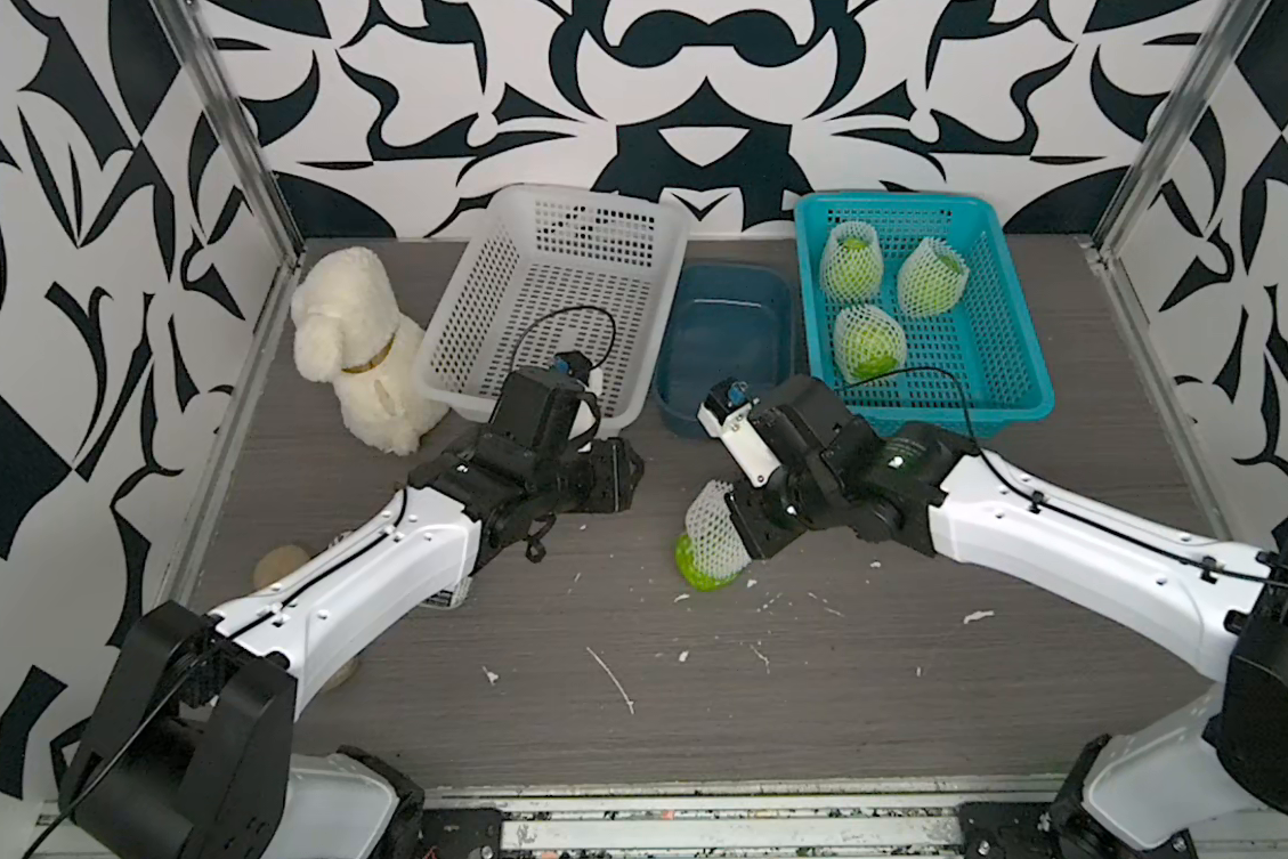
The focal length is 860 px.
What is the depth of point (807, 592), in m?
0.910
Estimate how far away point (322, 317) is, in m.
0.891
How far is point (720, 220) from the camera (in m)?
1.243
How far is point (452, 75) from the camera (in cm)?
107.0
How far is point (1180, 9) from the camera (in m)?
0.994
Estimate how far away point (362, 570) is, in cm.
51.9
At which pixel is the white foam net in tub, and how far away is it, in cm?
(932, 280), 109.7 cm
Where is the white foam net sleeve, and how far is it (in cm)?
(852, 264), 110.3 cm
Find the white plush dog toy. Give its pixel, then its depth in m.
(347, 332), 0.888 m
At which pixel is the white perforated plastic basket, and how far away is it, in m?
(588, 277), 1.174 m
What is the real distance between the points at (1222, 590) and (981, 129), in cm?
80.8
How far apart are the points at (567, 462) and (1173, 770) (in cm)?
48.4
